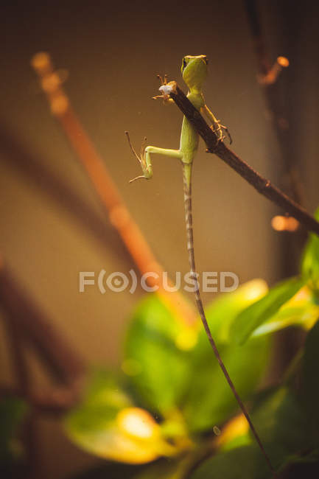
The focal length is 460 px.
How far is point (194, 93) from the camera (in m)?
0.296
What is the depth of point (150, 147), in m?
0.314
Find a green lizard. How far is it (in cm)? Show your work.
Pixel: (187, 158)
Edge pixels: (184, 57), (272, 470)
Size in pixels = √((272 − 184)² + (470 − 57)²) = 422 px
Physical size ≈ 27.0 cm
Depth = focal length × physical size / size in pixels = 460 × 27.0 / 422 = 29.4 cm
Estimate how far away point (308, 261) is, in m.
0.420
